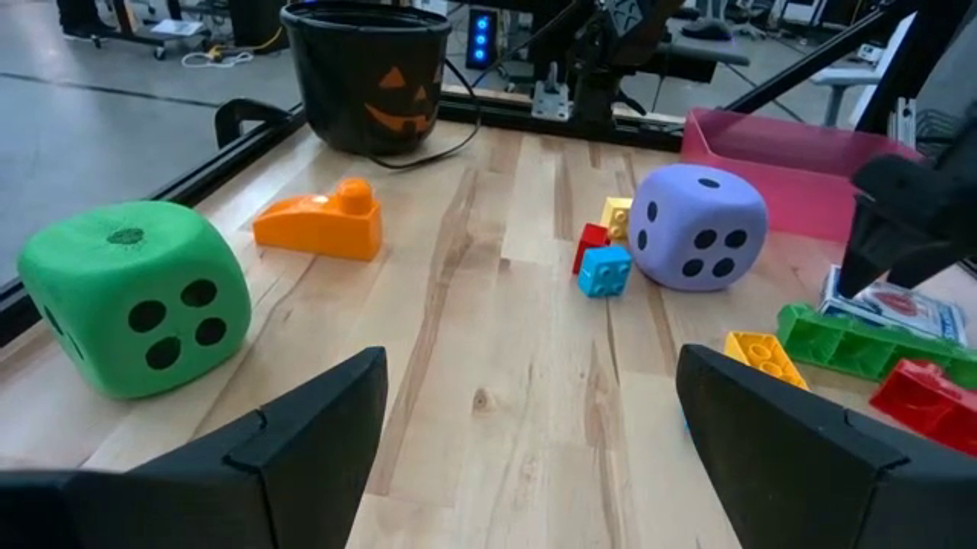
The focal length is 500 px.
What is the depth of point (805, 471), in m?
0.070
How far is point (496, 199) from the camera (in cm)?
49.6
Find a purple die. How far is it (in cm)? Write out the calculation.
Location: (696, 223)
Endpoints: (630, 212), (762, 245)
Apparent size = √((762 − 630)² + (245 − 212)²) = 136 px
Actual size ≈ 10.3 cm
Depth = focal length × actual size ÷ apparent size = 500 × 10.3 ÷ 136 = 37.9 cm
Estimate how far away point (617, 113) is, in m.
0.700
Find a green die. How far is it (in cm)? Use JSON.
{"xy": [130, 269], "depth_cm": 22.8}
